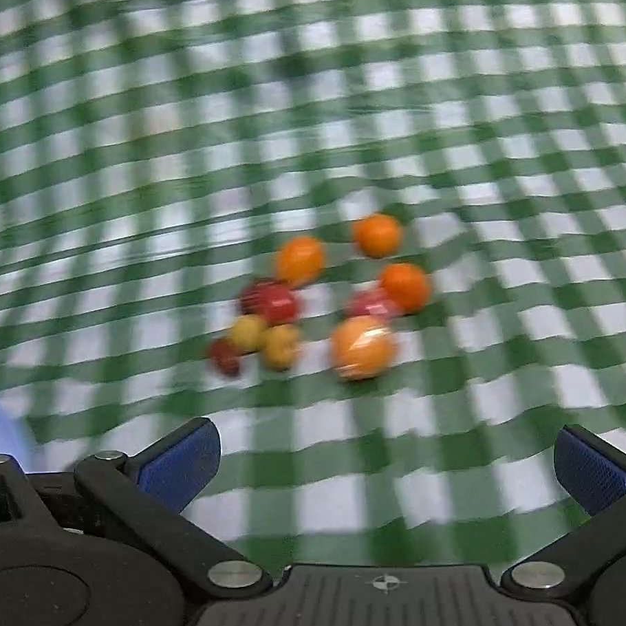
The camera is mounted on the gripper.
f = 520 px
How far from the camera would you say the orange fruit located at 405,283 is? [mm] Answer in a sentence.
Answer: The distance between the lens and the orange fruit located at 405,283 is 344 mm.
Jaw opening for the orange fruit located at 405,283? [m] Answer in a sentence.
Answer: The width of the orange fruit located at 405,283 is 0.036 m.
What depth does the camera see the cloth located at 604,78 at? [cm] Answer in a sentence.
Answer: The estimated depth of the cloth located at 604,78 from the camera is 51.5 cm.
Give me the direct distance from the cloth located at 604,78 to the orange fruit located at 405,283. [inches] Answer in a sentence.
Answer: The 3D distance between the cloth located at 604,78 and the orange fruit located at 405,283 comes to 15.0 in.
